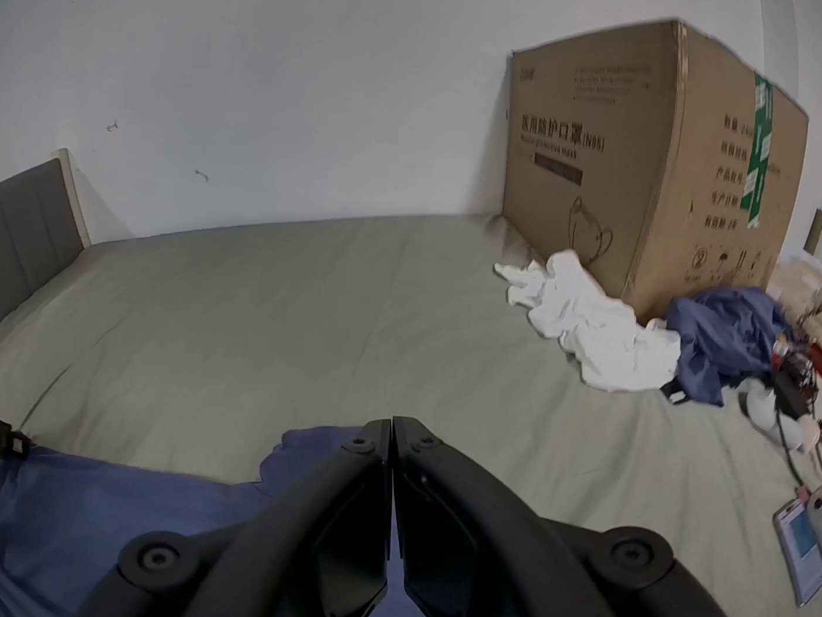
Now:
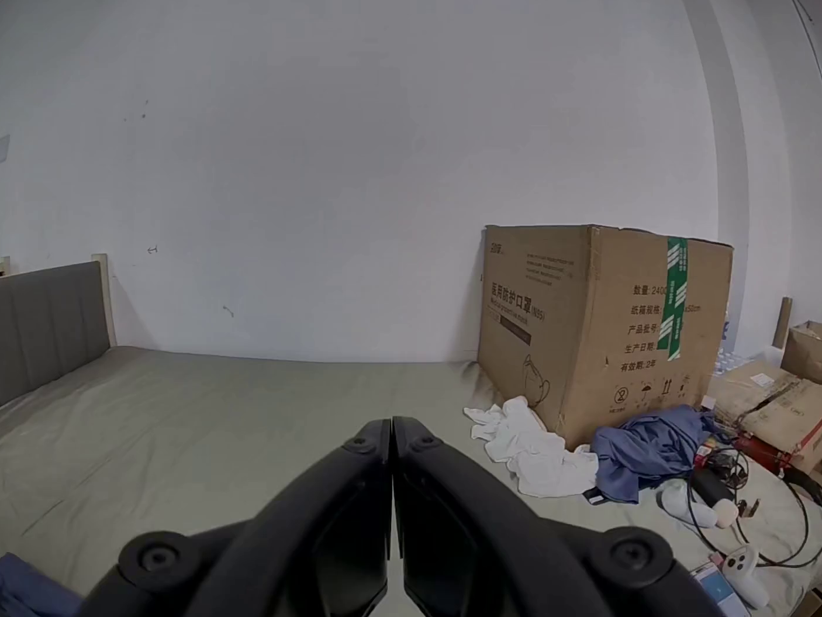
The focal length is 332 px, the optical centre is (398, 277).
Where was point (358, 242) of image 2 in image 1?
[351, 71]
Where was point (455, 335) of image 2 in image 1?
[475, 183]
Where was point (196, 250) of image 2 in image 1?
[158, 113]
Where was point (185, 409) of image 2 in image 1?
[149, 296]
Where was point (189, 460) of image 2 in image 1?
[142, 361]
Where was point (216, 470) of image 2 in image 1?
[172, 370]
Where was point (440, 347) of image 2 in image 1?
[457, 198]
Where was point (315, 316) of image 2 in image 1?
[305, 166]
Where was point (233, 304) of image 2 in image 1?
[207, 167]
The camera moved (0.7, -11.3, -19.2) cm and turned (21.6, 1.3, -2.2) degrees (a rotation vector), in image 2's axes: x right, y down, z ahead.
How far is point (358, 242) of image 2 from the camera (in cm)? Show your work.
In image 1: (351, 71)
Lens distortion: too large to triangulate
Estimated depth ≈ 110.6 cm
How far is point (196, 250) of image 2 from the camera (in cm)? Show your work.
In image 1: (158, 113)
Lens distortion: too large to triangulate
Estimated depth ≈ 106.0 cm
